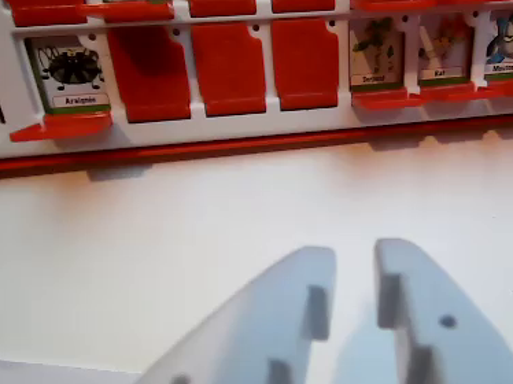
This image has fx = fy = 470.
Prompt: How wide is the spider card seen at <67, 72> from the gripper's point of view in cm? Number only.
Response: 2.6

